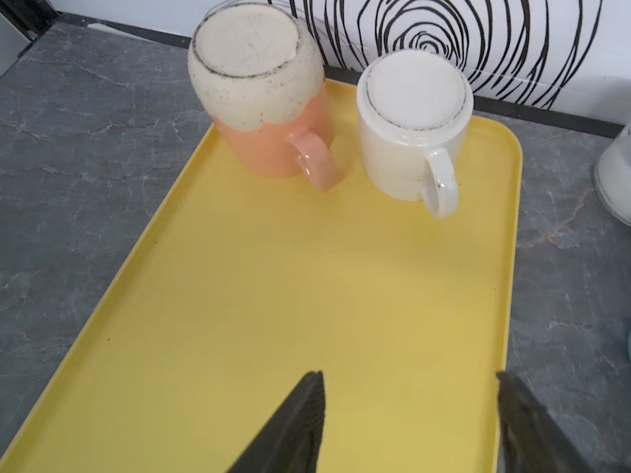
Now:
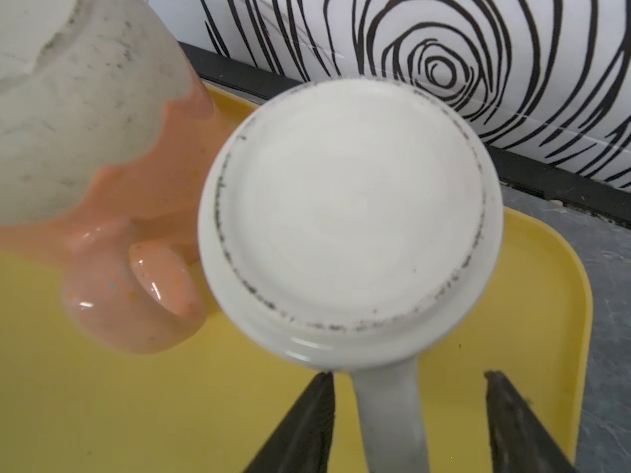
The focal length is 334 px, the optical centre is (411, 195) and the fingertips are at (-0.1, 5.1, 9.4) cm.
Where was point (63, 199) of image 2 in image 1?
[296, 111]
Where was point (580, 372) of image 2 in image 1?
[518, 185]
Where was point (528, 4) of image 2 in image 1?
[474, 8]
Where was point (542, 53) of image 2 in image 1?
[485, 33]
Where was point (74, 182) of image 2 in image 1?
[301, 103]
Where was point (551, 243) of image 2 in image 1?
[501, 131]
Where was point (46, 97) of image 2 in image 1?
[299, 66]
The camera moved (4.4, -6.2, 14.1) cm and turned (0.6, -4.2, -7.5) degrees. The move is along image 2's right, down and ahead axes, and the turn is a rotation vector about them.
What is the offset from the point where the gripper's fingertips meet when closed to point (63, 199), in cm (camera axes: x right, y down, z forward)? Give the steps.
In image 1: (296, 111)
Lens distortion: small
With the camera's turn undone = (296, 111) rotated by (-0.6, 4.2, 7.5) degrees = (334, 104)
Parallax in x = 334 - 63 = 271 px
Pixels from centre = 334 - 411 = -77 px
Depth = (focal length * move right - pixels from centre * move ahead) / parallax = (334 * 4.4 - (-77) * 14.1) / 271 = (1469.6 - (-1085.7)) / 271 = 2555.3 / 271 = 9.4 cm
Right of the camera = (x - centre x) * depth / focal length = (63 - 411) * 9.4 / 334 = -9.8 cm
Down from the camera = (y - centre y) * depth / focal length = (199 - 195) * 9.4 / 334 = 0.1 cm
Offset = (right, down, depth) - fingertips = (-9.8, 0.1, 9.4) - (-0.1, 5.1, 9.4) = (-9.7, -5.0, 0.0) cm
Is that point where the fingertips would close? no
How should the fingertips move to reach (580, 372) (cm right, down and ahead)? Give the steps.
In image 1: (518, 185)
Lens distortion: small
With the camera's turn undone = (518, 185) rotated by (-0.6, 4.2, 7.5) degrees = (546, 204)
Parallax in y = 204 - 372 = -168 px
Pixels from centre = 204 - 195 = 9 px
Depth = (focal length * move down - pixels from centre * move ahead) / parallax = (334 * (-6.2) - 9 * 14.1) / (-168) = (-2070.8 - 126.9) / (-168) = -2197.7 / (-168) = 13.1 cm
Right of the camera: about 6.7 cm
Down from the camera: about 6.5 cm
Offset = (right, down, depth) - fingertips = (6.7, 6.5, 13.1) - (-0.1, 5.1, 9.4) = (6.8, 1.4, 3.7) cm
Is that point where the fingertips would close? no
